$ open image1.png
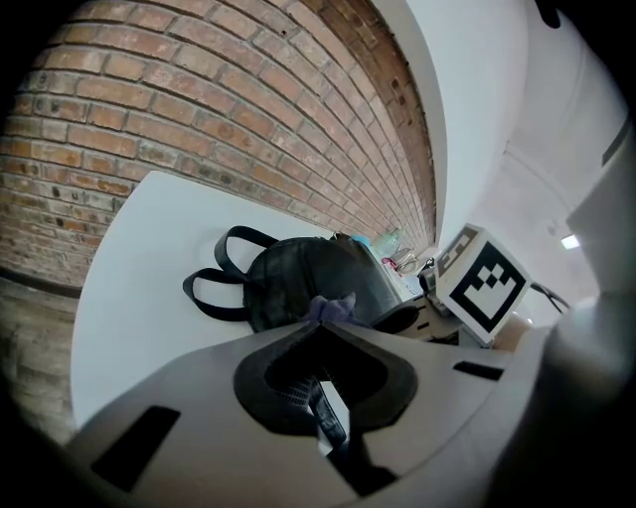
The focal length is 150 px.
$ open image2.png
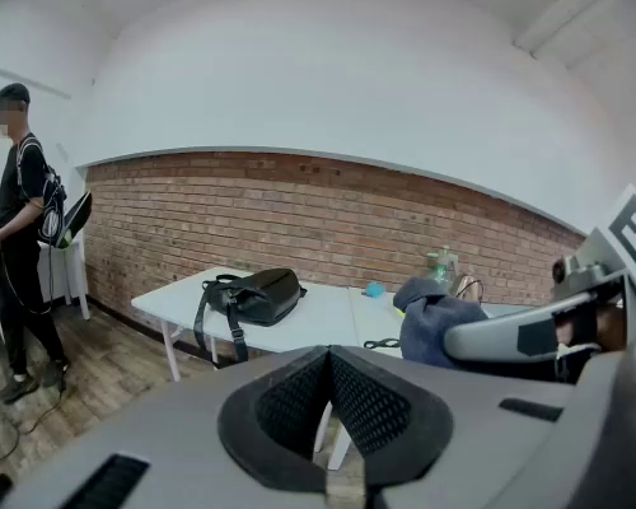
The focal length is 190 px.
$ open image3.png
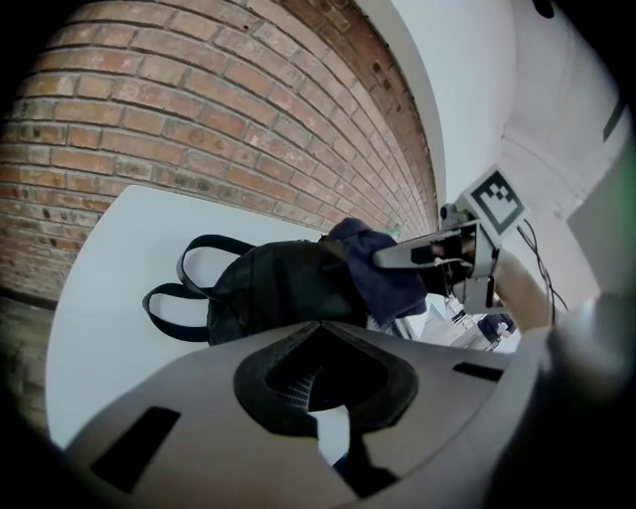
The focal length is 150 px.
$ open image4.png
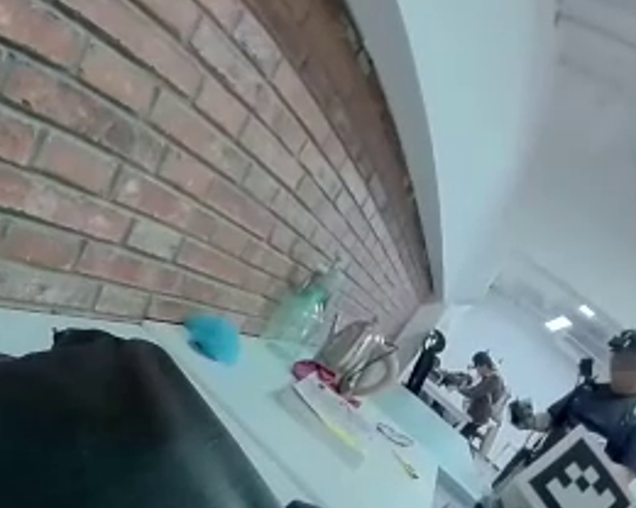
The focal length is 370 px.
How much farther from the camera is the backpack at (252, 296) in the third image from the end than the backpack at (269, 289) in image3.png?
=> 35 cm.
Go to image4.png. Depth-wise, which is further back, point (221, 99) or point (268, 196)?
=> Point (268, 196).
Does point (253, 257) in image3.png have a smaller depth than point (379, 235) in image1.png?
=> Yep.
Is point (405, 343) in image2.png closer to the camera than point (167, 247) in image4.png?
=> Yep.
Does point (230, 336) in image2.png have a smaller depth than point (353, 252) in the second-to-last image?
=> Nope.
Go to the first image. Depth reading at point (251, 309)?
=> About 19 cm.
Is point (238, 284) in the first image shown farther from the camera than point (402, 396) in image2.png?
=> Yep.
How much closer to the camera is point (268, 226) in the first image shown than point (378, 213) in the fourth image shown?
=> 93 cm.
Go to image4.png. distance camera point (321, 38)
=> About 71 cm.
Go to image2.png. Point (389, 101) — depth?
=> About 78 cm.
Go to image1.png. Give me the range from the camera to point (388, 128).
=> About 46 cm.
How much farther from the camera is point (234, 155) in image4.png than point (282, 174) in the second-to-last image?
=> 21 cm.
